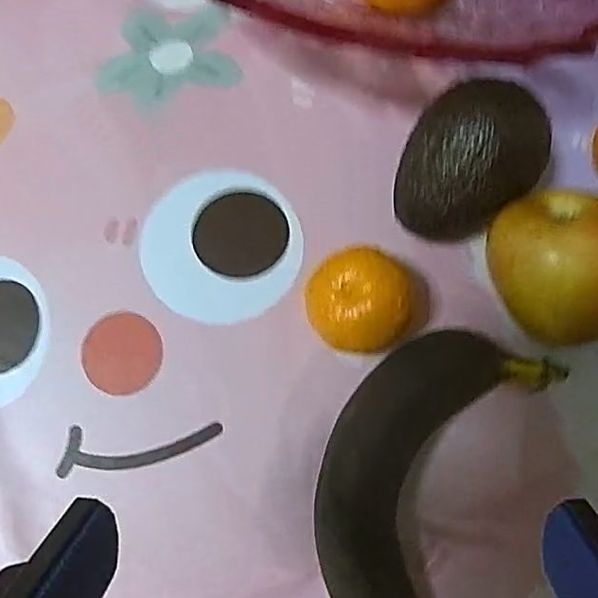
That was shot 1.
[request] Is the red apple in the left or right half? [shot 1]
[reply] right
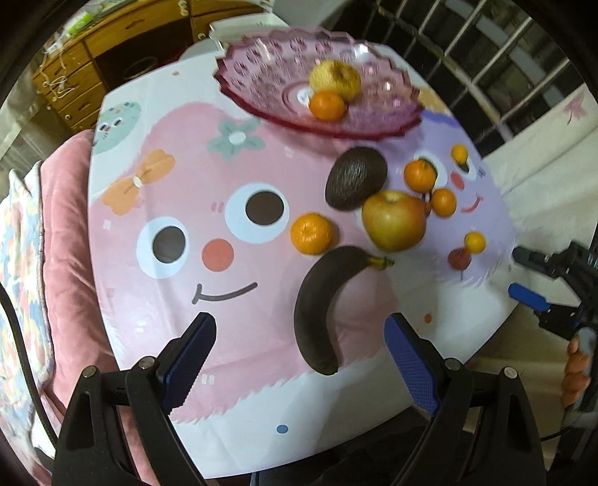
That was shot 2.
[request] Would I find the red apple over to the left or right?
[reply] right
